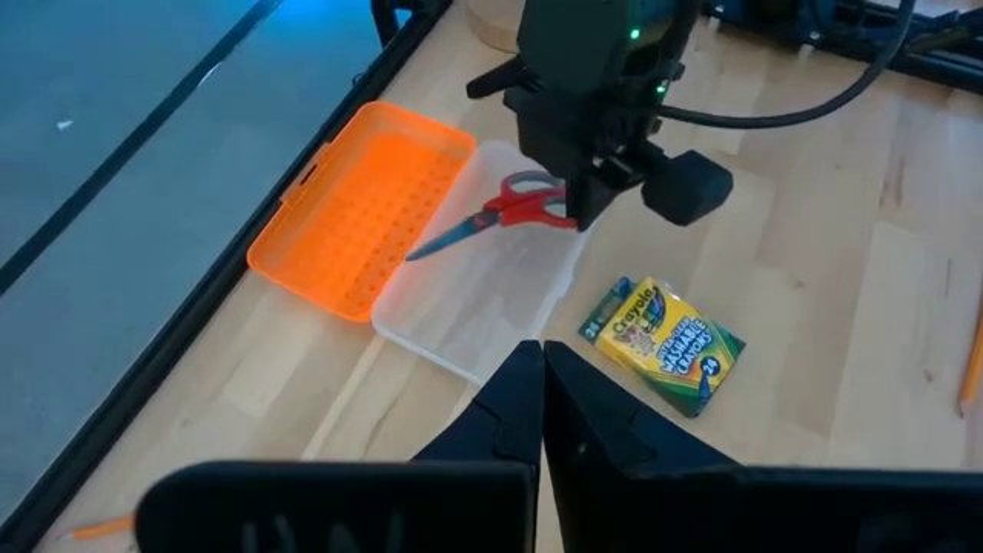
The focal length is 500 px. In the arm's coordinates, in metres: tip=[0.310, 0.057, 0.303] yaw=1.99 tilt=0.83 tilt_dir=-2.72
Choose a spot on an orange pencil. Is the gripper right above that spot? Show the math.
Orange pencil: at (117, 524)
Where the gripper would land: (512, 493)
Offset right in the image: about -0.308 m
Offset up in the image: about -0.024 m
Image right, in the arm's axes = (cos(yaw), sin(yaw)) = (cos(1.99), sin(1.99)) = (-0.407, 0.913)
Image up, in the arm's axes = (-sin(yaw), cos(yaw)) = (-0.913, -0.407)
Move = offset right * image right + offset up * image up = -0.308 * (-0.407, 0.913) + (-0.024) * (-0.913, -0.407) = (0.147, -0.271) m
Target = tip + move = (0.310, 0.057) + (0.147, -0.271) = (0.457, -0.214) m
Length of the move = sqrt(0.147^2 + (-0.271)^2) = 0.308 m
Lined up (within 0.02 m)? 0.308 >= 0.02, so no
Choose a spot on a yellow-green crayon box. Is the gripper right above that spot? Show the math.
Yellow-green crayon box: at (656, 337)
Where the gripper would land: (512, 493)
Offset right in the image: about 0.119 m
Offset up in the image: about 0.115 m
Image right, in the arm's axes = (cos(yaw), sin(yaw)) = (cos(1.99), sin(1.99)) = (-0.407, 0.913)
Image up, in the arm's axes = (-sin(yaw), cos(yaw)) = (-0.913, -0.407)
Move = offset right * image right + offset up * image up = 0.119 * (-0.407, 0.913) + 0.115 * (-0.913, -0.407) = (-0.153, 0.062) m
Target = tip + move = (0.310, 0.057) + (-0.153, 0.062) = (0.157, 0.119) m
Length of the move = sqrt((-0.153)^2 + 0.062^2) = 0.165 m
Lined up (within 0.02 m)? 0.165 >= 0.02, so no
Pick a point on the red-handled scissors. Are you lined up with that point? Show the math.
Red-handled scissors: at (530, 201)
Where the gripper would land: (512, 493)
Offset right in the image: about 0.018 m
Offset up in the image: about 0.223 m
Image right, in the arm's axes = (cos(yaw), sin(yaw)) = (cos(1.99), sin(1.99)) = (-0.407, 0.913)
Image up, in the arm's axes = (-sin(yaw), cos(yaw)) = (-0.913, -0.407)
Move = offset right * image right + offset up * image up = 0.018 * (-0.407, 0.913) + 0.223 * (-0.913, -0.407) = (-0.211, -0.074) m
Target = tip + move = (0.310, 0.057) + (-0.211, -0.074) = (0.099, -0.017) m
Length of the move = sqrt((-0.211)^2 + (-0.074)^2) = 0.224 m
Lined up (within 0.02 m)? 0.224 >= 0.02, so no
